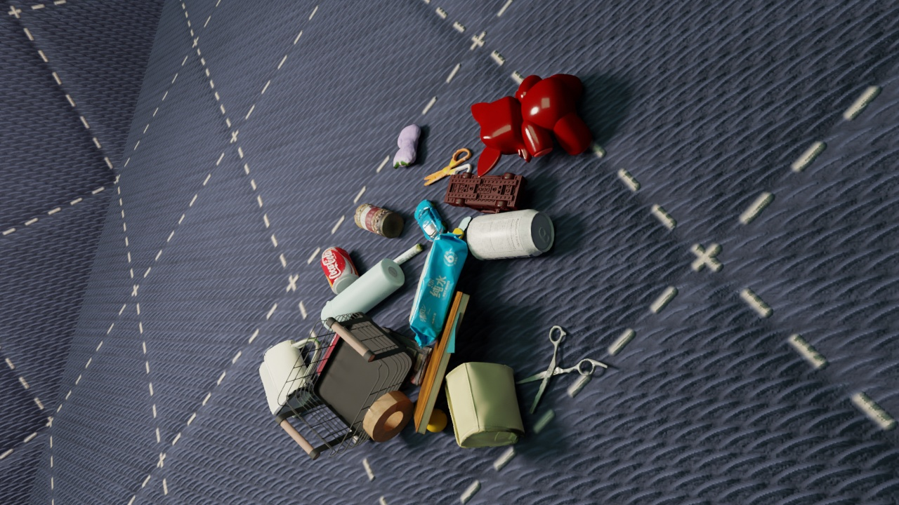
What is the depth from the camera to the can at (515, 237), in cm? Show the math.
Edge pixels: (466, 240), (554, 229)
Actual size parallel to the image plane ≈ 15.0 cm
Apparent size = √((554 − 466)² + (240 − 229)²) = 89 px
Focal length ≈ 640 px
Distance = focal length × actual size ÷ apparent size = 640 × 15.0 ÷ 89 = 107.9 cm
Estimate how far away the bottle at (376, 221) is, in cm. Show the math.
Edge pixels: (355, 212), (403, 229)
Actual size parallel to the image plane ≈ 10.7 cm
Apparent size = √((403 − 355)² + (229 − 212)²) = 51 px
Distance = focal length × actual size ÷ apparent size = 640 × 10.7 ÷ 51 = 134.3 cm
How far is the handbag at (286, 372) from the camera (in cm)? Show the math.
Edge pixels: (319, 341), (265, 396)
Actual size parallel to the image plane ≈ 16.8 cm
Apparent size = √((319 − 265)² + (396 − 341)²) = 77 px
Distance = focal length × actual size ÷ apparent size = 640 × 16.8 ÷ 77 = 139.6 cm
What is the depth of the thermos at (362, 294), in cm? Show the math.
Edge pixels: (324, 322), (398, 264)
Actual size parallel to the image plane ≈ 19.3 cm
Apparent size = √((398 − 324)² + (322 − 264)²) = 94 px
Distance = focal length × actual size ÷ apparent size = 640 × 19.3 ÷ 94 = 131.4 cm
